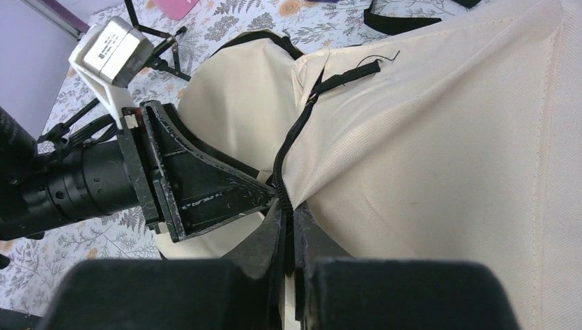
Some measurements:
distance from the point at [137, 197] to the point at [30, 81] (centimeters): 80
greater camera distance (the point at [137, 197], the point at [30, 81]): point at [30, 81]
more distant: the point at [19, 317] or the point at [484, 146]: point at [19, 317]
